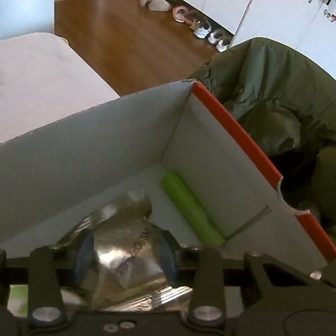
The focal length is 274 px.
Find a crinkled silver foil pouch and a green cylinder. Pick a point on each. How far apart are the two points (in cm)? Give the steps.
Crinkled silver foil pouch: pixel (127, 251), depth: about 19.2 cm
Green cylinder: pixel (191, 209), depth: about 23.7 cm
Difference across the image: about 6.1 cm
Depth difference = 23.7 - 19.2 = 4.5 cm
Distance = sqrt(difference across the image^2 + depth difference^2) = sqrt(6.1^2 + 4.5^2) = 7.6 cm
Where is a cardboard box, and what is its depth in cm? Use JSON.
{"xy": [24, 171], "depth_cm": 15.9}
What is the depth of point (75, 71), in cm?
32.8
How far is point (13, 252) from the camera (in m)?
0.205
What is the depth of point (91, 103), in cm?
30.5
